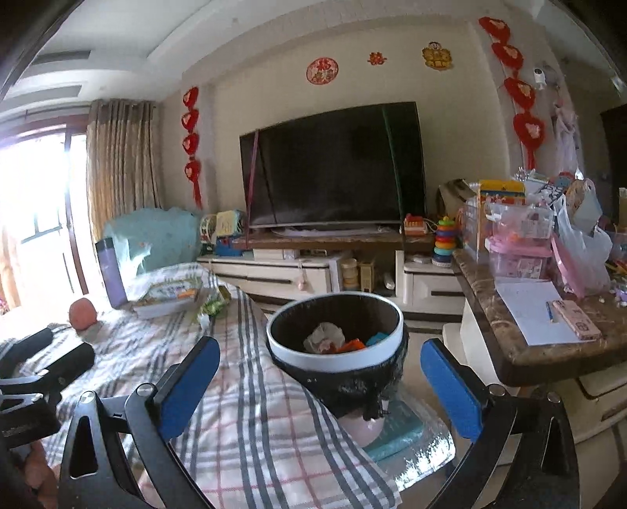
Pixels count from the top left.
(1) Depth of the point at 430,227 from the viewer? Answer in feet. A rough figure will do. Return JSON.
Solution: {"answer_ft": 4}
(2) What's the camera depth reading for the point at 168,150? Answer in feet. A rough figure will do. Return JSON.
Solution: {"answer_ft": 7}
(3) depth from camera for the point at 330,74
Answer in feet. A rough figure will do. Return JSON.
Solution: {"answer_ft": 4}
